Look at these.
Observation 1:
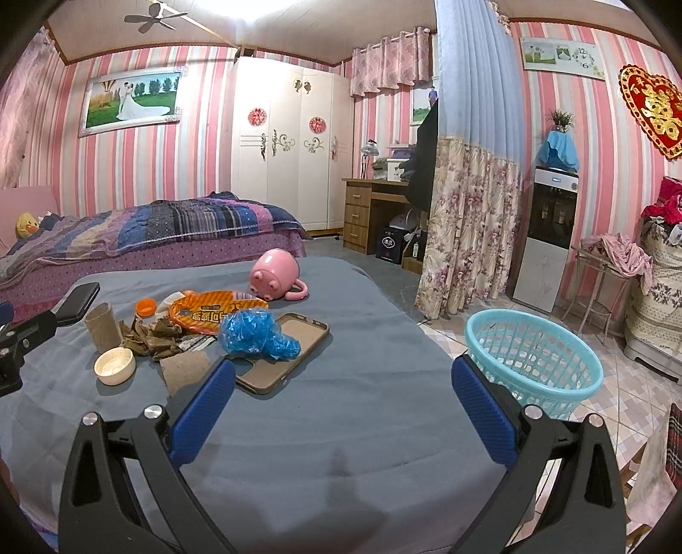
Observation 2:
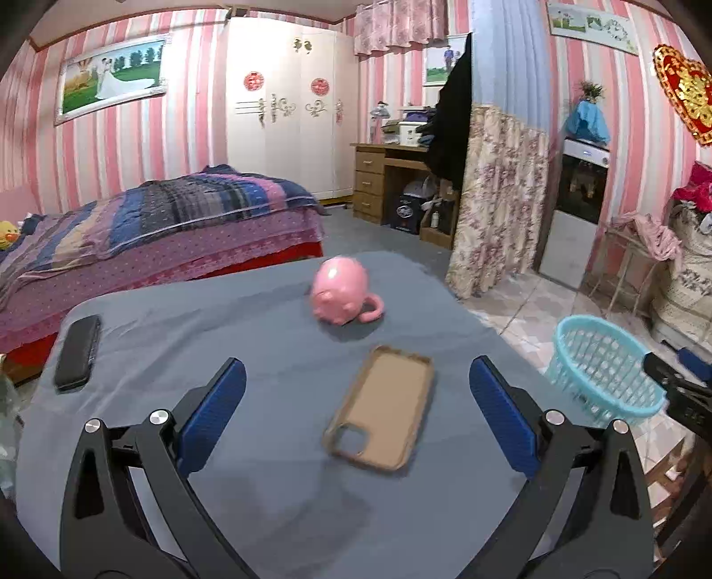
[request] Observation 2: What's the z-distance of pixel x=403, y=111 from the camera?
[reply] About 225 centimetres
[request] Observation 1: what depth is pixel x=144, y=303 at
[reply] About 37 centimetres
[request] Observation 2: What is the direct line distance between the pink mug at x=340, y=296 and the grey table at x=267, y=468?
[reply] About 22 centimetres
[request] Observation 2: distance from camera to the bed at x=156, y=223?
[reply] About 90 centimetres
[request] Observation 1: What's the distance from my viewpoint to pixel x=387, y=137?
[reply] About 272 centimetres
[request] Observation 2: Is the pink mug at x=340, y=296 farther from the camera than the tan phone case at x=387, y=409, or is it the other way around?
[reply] The pink mug
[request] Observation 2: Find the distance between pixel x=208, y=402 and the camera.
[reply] About 8 centimetres
